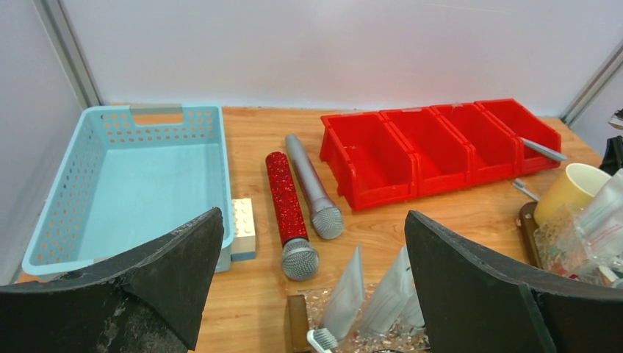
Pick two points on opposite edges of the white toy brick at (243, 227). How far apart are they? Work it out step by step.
True size ≈ 8.2 cm
Opposite edges: (243, 198), (243, 259)
Size in pixels = 259 - 198 = 61 px
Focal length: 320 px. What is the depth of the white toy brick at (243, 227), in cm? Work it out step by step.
Distance = focal length * true size / size in pixels = 320 * 8.2 / 61 = 43.0 cm
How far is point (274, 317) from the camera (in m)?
0.40
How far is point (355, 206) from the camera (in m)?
0.50
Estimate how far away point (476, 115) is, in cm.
67.8
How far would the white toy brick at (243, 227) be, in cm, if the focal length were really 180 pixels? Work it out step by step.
Distance = focal length * true size / size in pixels = 180 * 8.2 / 61 = 24.2 cm
